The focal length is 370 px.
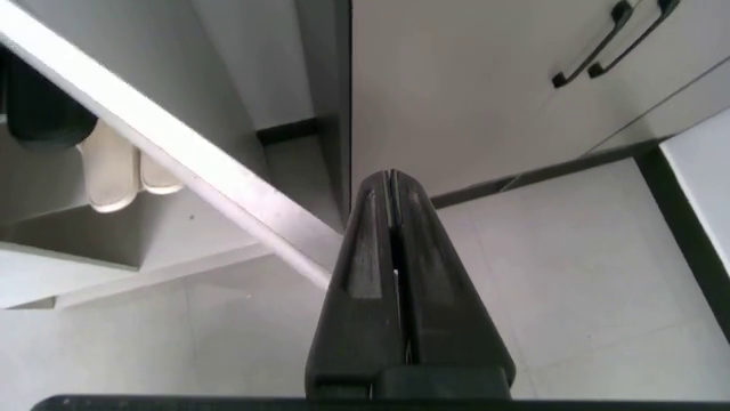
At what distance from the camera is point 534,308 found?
103.0cm

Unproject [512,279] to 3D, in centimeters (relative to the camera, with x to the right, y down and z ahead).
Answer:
(42.0, 21.0, 104.2)

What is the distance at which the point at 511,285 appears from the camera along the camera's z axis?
1.038m

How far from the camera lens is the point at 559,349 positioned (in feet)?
3.325

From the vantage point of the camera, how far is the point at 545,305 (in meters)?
1.033

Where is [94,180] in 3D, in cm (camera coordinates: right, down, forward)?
(-40.3, -3.5, 55.5)

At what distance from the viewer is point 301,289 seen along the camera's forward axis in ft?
3.228

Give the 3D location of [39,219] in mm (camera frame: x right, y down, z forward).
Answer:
(-523, 26, 599)

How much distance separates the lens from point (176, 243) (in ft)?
2.539

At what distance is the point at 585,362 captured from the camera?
3.316ft

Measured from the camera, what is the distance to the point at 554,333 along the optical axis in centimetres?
102.0

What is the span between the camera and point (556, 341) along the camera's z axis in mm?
1017
